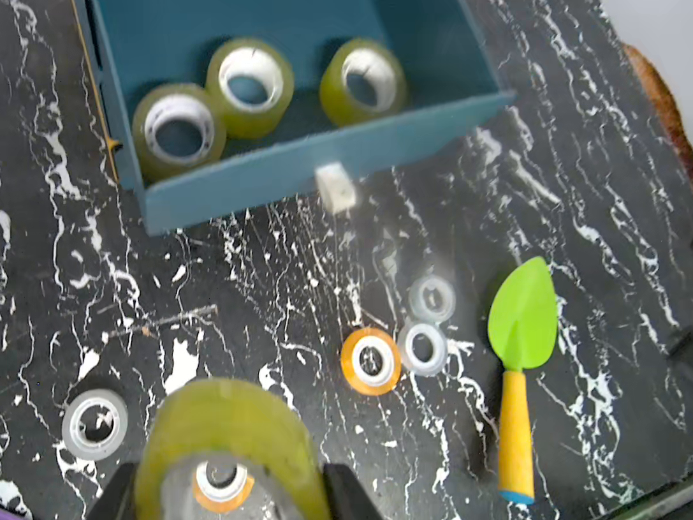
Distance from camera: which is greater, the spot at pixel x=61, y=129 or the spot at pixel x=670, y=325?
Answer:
The spot at pixel x=670, y=325.
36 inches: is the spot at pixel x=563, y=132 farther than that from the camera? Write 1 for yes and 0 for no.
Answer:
0
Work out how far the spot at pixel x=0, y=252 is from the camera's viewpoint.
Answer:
11.3 inches.
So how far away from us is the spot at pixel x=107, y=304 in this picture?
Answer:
12.4 inches.
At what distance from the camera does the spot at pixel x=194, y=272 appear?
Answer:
13.9 inches.
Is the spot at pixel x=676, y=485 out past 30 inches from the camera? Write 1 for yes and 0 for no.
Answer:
0
